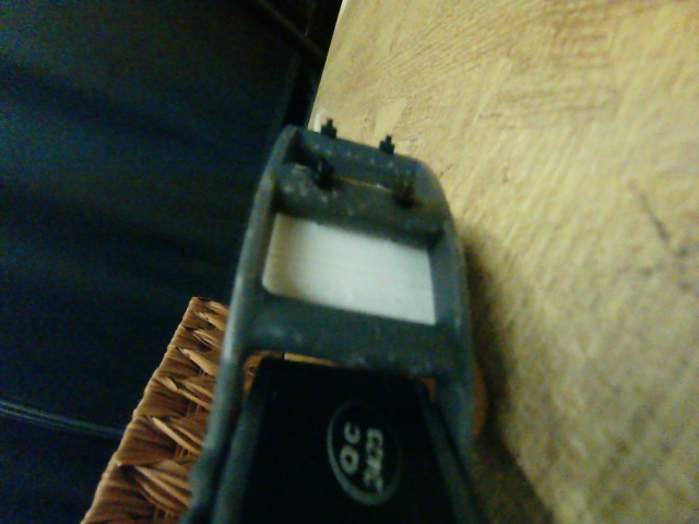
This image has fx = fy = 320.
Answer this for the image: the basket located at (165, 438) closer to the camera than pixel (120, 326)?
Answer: yes
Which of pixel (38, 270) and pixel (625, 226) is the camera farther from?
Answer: The more distant is pixel (38, 270).
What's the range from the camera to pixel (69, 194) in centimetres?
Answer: Close to 64.2 centimeters.
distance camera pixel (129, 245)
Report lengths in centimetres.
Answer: Estimated at 68.3 centimeters.
